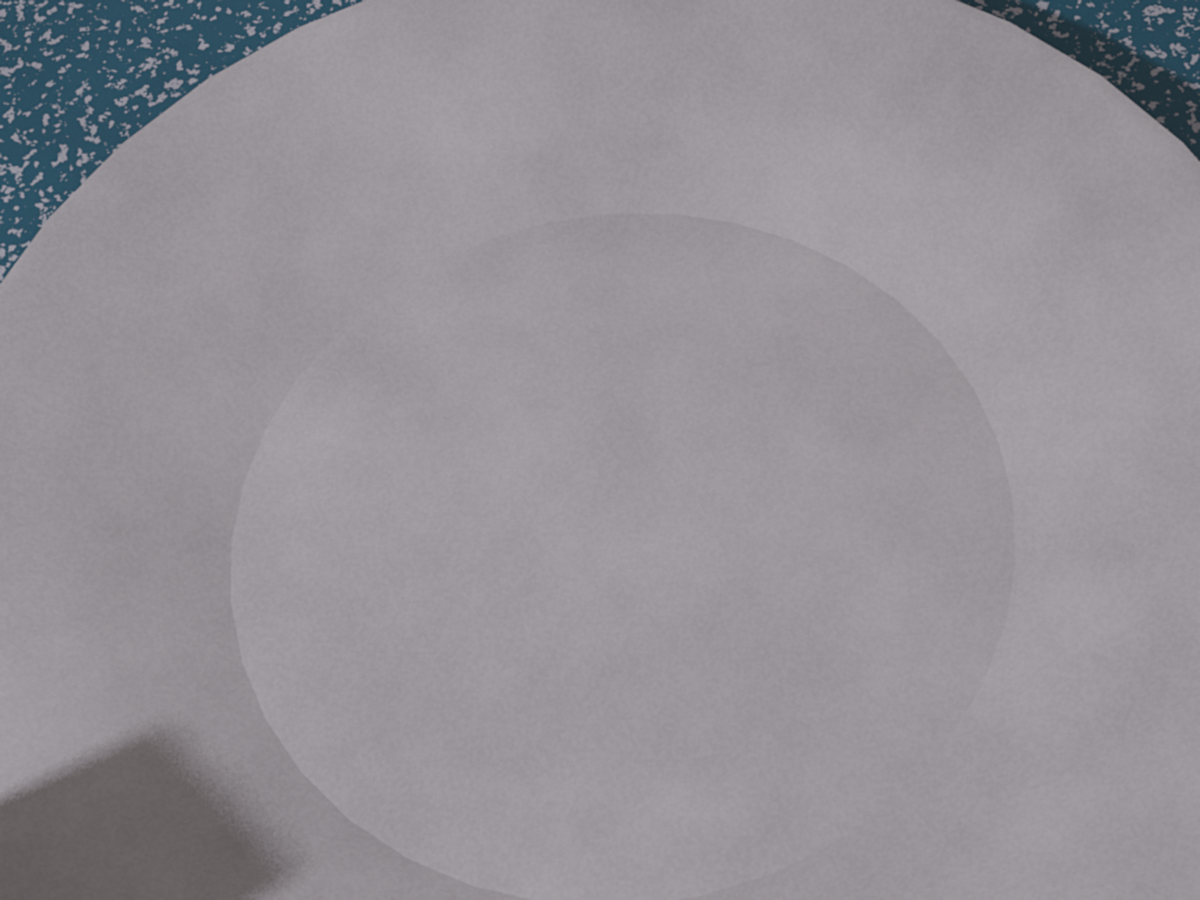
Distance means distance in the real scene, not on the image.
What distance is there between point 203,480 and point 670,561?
0.263 feet

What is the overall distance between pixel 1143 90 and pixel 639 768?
0.162 meters

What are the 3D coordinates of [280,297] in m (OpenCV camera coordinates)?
(-0.056, -0.027, 0.334)

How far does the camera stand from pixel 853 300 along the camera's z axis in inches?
12.88

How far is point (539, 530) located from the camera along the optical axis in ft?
1.015

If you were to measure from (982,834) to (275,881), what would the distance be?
0.103 metres

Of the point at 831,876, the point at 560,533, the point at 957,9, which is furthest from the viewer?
the point at 957,9

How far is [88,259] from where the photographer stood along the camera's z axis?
1.074ft

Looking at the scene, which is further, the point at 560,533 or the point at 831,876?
the point at 560,533

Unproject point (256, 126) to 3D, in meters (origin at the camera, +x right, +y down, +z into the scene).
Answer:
(-0.062, -0.058, 0.341)

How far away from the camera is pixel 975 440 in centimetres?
31.0

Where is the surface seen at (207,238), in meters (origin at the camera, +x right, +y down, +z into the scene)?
(-0.069, -0.037, 0.334)

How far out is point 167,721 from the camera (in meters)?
0.292

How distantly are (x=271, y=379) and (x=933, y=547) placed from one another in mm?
117

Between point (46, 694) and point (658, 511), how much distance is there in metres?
0.100

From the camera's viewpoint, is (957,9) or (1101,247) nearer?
(1101,247)

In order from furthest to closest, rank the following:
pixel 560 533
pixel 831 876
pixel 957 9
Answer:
pixel 957 9
pixel 560 533
pixel 831 876

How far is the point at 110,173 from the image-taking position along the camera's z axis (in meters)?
0.333

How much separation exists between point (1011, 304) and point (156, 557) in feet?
0.485

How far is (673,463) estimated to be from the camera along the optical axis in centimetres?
31.4

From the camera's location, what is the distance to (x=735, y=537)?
0.305 meters

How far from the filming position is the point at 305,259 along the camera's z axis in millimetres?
337
